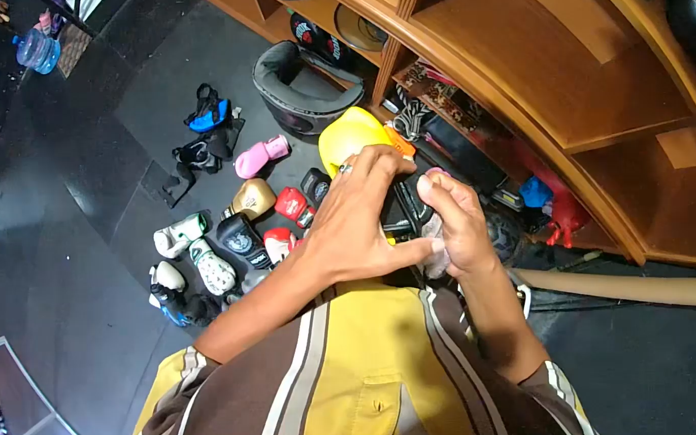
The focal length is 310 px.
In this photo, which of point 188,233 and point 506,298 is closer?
point 506,298

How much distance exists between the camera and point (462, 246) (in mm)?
301

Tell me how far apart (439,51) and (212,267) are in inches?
49.47

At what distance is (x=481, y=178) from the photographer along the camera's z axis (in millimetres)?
1244

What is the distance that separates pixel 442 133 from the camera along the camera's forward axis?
1.186 m

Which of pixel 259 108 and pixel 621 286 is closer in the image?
pixel 621 286

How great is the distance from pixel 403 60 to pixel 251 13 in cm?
88.4

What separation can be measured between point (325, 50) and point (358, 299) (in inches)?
45.65

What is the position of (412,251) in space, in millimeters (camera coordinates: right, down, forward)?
(59, 31, 281)

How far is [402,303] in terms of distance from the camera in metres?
0.356

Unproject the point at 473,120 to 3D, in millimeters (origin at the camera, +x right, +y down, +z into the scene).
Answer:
(401, -311, 909)

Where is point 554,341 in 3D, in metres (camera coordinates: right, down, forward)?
(0.689, 0.449, 0.840)

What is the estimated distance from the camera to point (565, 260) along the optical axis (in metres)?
1.004

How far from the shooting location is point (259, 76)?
109.4cm

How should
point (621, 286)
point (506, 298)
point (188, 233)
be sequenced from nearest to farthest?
point (506, 298), point (621, 286), point (188, 233)

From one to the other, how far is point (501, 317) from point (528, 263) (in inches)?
50.38

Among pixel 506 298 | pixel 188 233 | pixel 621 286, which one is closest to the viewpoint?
pixel 506 298

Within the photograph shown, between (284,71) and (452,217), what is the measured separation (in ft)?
4.006

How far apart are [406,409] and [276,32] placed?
1.532 metres

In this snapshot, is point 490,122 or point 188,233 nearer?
point 490,122

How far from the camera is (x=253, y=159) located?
49.85 inches

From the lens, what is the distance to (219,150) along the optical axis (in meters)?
1.362

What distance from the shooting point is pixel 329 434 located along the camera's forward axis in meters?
0.175
